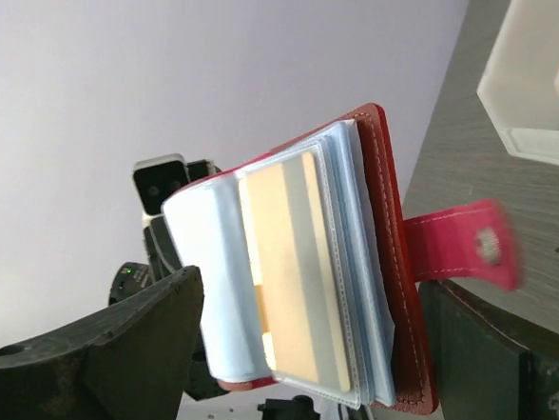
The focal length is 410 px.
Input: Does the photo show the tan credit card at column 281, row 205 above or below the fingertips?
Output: Above.
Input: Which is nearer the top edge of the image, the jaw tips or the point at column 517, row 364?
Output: The jaw tips.
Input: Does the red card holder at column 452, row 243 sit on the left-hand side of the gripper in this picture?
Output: No.
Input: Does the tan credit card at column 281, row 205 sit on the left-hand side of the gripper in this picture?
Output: Yes.
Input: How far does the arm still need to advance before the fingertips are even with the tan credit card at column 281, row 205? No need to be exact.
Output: 2 centimetres.
